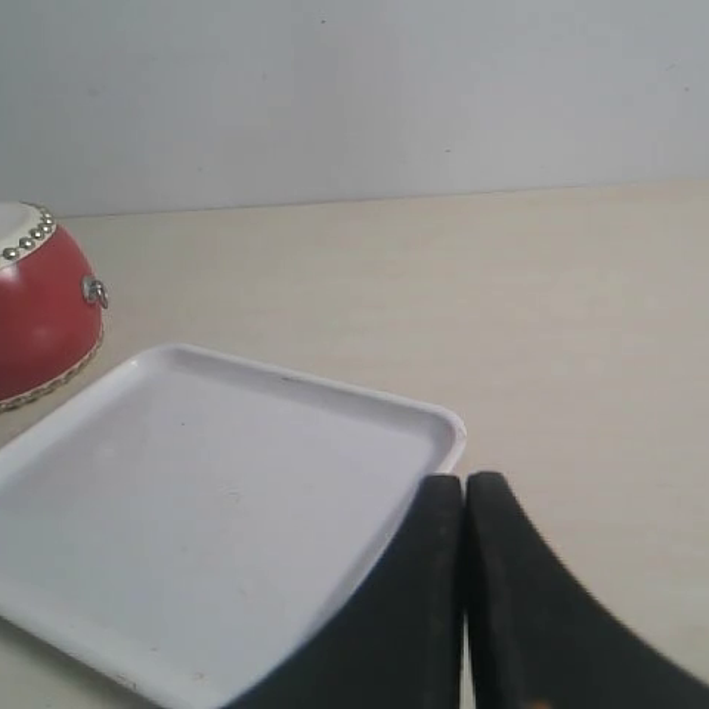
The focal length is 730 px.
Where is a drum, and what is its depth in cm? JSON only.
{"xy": [45, 299], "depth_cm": 46.4}
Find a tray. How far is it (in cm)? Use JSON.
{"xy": [182, 523], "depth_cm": 37.4}
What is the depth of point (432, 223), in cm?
65.0
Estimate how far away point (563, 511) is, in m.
0.357
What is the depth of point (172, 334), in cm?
53.8
